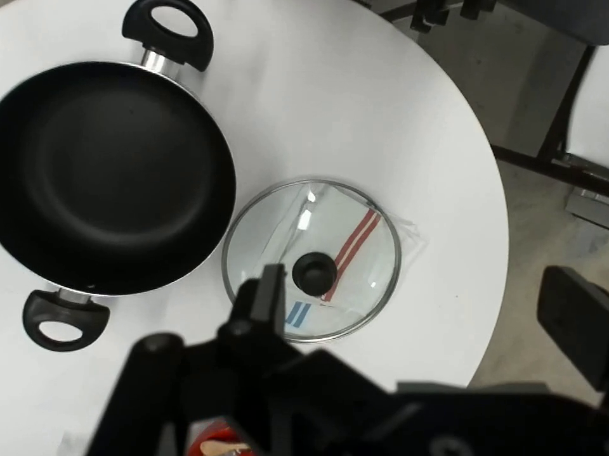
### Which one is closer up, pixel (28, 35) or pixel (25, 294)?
Pixel (28, 35)

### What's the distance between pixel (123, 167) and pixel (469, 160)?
Approx. 18.4 inches

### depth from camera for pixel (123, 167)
Approx. 22.8 inches

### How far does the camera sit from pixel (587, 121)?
Approx. 41.7 inches

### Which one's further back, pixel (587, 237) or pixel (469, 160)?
Pixel (587, 237)

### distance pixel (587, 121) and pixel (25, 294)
Approx. 45.6 inches

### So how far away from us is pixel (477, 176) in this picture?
Approx. 26.5 inches

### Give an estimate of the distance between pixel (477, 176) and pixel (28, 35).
Approx. 23.1 inches

